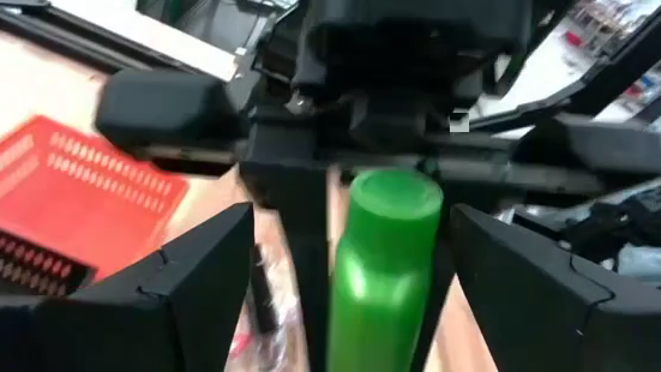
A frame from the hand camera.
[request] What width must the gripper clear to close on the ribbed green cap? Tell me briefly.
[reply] Approximately 0.9 inches.
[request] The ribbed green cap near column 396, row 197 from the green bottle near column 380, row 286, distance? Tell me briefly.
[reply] approx 0.9 inches
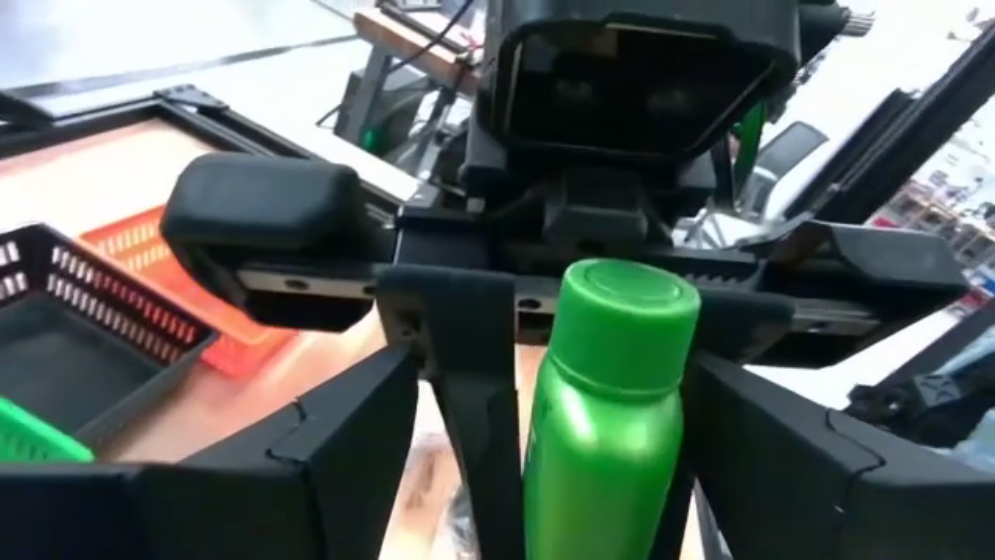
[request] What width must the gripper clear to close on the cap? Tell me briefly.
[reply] Approximately 0.8 inches.
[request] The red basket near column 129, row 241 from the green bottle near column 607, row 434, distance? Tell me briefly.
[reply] approx 17.9 inches
